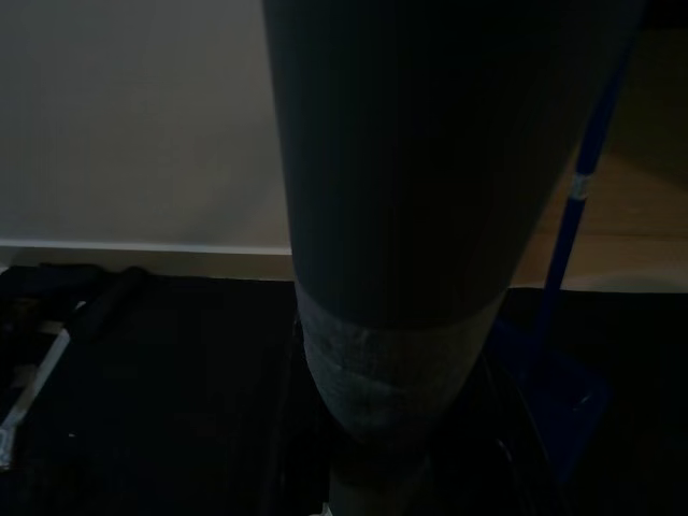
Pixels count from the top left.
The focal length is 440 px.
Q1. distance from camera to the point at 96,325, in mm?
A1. 876 mm, roughly.

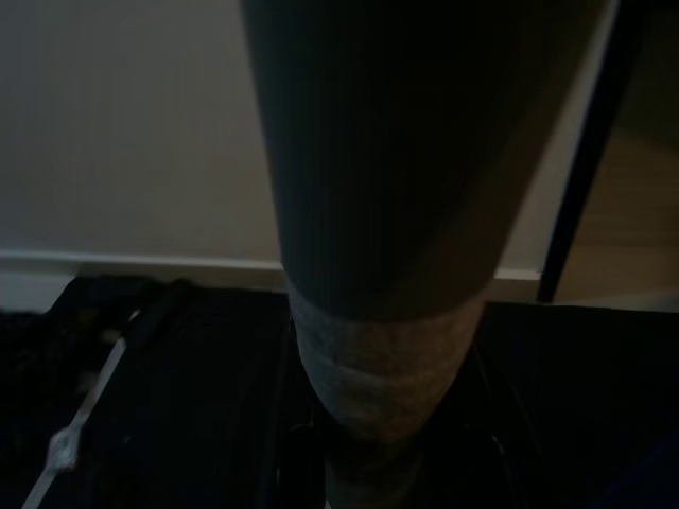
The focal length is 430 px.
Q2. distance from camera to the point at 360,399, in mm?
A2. 61 mm, roughly.

